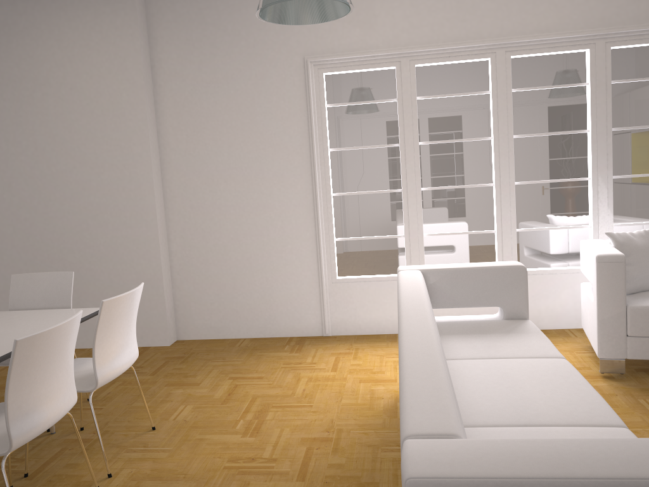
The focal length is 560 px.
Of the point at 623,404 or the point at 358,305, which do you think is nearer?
the point at 623,404

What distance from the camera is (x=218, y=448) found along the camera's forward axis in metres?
3.16

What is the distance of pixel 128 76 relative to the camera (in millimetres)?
4989

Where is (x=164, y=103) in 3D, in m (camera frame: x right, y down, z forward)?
(-1.47, -1.18, 5.16)

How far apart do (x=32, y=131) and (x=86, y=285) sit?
4.89 ft

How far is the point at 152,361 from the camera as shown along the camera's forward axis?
479cm

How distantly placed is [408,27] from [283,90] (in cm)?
121

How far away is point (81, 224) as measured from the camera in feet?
17.1

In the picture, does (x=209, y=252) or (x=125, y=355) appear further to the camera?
(x=209, y=252)

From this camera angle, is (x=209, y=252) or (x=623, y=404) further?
(x=209, y=252)

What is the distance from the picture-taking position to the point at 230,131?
511 centimetres

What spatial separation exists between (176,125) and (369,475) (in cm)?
360

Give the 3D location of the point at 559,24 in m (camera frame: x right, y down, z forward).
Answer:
(1.96, -1.72, 4.67)

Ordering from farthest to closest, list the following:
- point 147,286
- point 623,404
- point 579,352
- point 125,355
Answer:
point 147,286
point 579,352
point 623,404
point 125,355

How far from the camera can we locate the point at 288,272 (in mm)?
5191

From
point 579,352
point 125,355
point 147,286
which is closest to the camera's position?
point 125,355

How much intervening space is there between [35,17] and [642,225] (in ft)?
18.5

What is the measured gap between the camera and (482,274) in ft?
11.5

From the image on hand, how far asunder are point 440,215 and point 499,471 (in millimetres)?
3950

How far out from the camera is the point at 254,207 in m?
5.16

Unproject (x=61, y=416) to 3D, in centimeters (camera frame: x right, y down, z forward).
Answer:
(-119, 84, 254)

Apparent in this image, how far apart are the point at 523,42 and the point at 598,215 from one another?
160 centimetres

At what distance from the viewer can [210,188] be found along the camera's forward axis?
17.0ft
